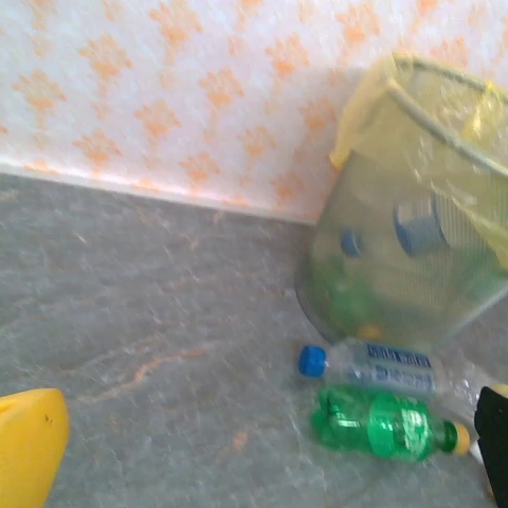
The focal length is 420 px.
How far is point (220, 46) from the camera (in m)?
0.507
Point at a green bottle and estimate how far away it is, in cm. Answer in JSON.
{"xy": [376, 422], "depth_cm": 38.5}
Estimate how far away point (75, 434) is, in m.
0.344
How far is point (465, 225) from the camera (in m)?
0.341
